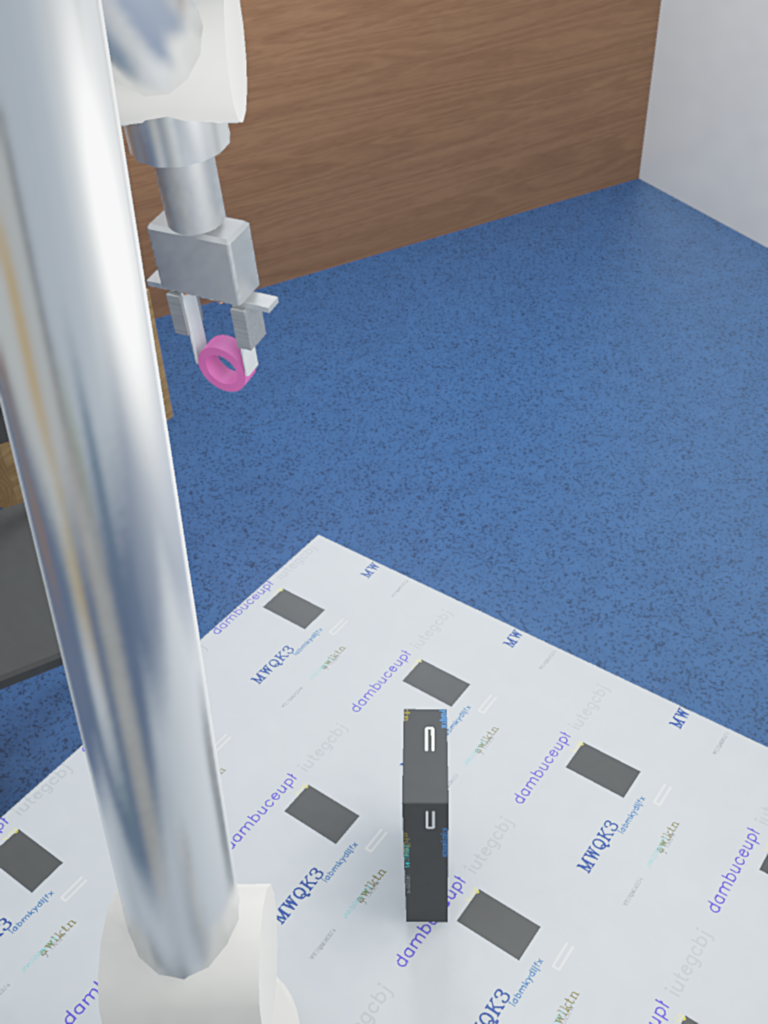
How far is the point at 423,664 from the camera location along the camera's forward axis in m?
1.18

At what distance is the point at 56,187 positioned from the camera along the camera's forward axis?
17.76 inches

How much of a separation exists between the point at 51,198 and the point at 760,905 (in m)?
0.84

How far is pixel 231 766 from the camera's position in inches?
42.79

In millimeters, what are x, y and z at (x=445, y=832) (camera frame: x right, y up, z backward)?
(49, -255, -861)

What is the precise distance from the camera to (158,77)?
70.6cm

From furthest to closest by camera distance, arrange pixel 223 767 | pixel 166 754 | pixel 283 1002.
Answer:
1. pixel 223 767
2. pixel 283 1002
3. pixel 166 754

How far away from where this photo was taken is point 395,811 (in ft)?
3.41

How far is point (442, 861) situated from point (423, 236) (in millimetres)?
3142

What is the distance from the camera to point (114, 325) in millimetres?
493

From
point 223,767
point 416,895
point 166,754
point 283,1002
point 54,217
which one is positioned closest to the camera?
point 54,217

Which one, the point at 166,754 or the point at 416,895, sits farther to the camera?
the point at 416,895

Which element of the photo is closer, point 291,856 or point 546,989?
point 546,989

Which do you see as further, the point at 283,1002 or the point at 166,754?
the point at 283,1002

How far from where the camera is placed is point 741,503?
2.66m

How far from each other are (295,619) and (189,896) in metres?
0.57

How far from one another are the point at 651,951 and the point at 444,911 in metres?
0.18

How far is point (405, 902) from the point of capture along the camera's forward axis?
3.058 ft

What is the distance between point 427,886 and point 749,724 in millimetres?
1420

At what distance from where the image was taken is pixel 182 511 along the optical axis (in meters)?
2.71

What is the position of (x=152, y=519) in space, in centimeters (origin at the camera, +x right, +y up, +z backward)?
(-11.8, -0.4, -55.0)

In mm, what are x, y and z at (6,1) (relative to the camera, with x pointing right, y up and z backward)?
(-144, 195, -413)

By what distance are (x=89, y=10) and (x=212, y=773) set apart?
42.8 cm
